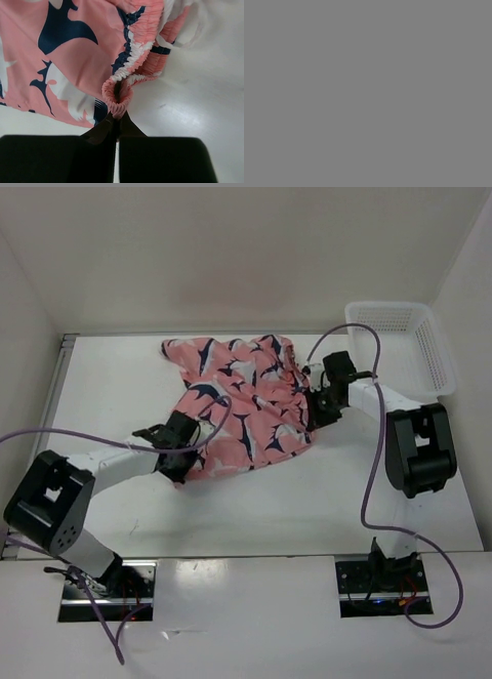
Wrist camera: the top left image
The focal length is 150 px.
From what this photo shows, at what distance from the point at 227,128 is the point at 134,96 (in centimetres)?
10.6

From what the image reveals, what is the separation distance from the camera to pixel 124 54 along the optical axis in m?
0.143

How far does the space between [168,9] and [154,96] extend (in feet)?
0.281

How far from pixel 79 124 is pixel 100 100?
1.89 inches

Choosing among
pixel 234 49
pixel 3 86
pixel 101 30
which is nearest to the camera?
pixel 234 49

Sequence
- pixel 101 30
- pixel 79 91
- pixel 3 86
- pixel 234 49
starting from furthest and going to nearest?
pixel 3 86, pixel 79 91, pixel 101 30, pixel 234 49

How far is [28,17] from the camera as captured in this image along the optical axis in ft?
0.514

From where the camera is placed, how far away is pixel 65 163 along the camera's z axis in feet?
0.099

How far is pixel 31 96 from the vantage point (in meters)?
0.209

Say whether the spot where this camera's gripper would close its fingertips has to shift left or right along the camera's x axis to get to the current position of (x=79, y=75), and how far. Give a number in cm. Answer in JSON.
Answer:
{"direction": "left", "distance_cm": 4.3}

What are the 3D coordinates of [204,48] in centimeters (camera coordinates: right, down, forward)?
(7.1, -3.8, 13.3)

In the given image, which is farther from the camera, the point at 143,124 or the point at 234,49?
the point at 143,124

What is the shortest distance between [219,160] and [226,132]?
4.3cm

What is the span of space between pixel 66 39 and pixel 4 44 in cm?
10.8

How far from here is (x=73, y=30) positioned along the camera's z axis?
5.99 inches

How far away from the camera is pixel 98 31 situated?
15.2cm

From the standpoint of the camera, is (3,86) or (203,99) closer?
(203,99)

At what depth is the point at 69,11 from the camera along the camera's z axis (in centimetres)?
15.0

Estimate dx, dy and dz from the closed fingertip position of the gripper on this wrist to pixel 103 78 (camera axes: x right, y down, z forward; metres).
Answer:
(-0.018, -0.031, 0.011)

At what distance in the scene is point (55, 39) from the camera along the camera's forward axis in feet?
0.510

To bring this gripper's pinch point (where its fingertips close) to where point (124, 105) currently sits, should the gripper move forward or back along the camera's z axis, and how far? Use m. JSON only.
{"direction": "back", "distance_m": 0.029}

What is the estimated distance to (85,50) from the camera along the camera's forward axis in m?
0.156

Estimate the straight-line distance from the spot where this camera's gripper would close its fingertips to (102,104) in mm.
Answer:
29

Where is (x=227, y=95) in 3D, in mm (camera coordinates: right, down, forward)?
(100, 5, 145)

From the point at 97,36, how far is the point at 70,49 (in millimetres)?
31

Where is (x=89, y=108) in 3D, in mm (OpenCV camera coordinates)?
(-41, 21, 173)

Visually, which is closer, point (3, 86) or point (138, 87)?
point (138, 87)
